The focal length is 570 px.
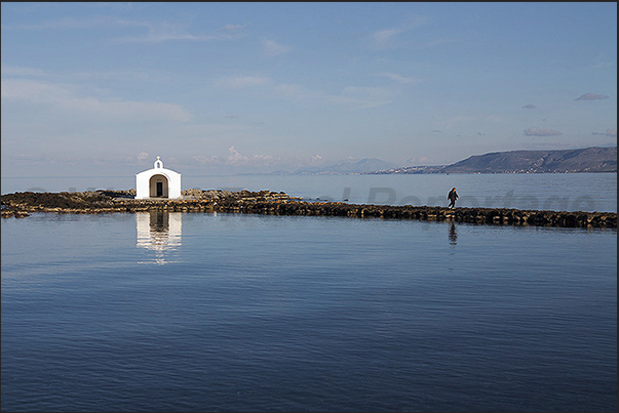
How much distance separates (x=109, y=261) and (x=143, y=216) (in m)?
28.8

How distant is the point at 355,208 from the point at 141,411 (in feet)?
160

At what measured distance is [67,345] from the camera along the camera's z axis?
1408 centimetres

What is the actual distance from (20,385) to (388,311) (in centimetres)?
1016

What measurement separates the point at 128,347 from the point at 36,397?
301 centimetres

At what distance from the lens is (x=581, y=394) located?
11281 millimetres

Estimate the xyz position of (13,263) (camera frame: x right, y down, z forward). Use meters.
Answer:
(-13.74, 2.67, 26.66)

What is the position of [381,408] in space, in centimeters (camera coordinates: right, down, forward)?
(134, 377, 1070)

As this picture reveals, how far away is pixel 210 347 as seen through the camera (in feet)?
45.9

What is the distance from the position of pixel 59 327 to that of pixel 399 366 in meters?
9.34

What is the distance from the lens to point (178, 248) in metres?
32.5

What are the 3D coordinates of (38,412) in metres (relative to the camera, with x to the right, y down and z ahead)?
(-4.94, 3.76, 10.45)

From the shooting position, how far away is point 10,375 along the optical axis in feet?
39.7

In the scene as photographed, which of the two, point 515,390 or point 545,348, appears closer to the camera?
point 515,390

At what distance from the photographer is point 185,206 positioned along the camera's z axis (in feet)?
213

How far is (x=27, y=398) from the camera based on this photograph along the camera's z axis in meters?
11.0

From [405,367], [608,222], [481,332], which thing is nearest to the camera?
[405,367]

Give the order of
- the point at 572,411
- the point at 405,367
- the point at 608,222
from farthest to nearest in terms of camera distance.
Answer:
the point at 608,222 > the point at 405,367 > the point at 572,411

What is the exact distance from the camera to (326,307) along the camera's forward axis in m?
18.0

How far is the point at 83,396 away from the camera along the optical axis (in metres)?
11.1

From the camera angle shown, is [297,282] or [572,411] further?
[297,282]

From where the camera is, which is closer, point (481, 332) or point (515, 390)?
point (515, 390)

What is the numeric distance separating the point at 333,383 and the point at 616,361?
6.58 metres
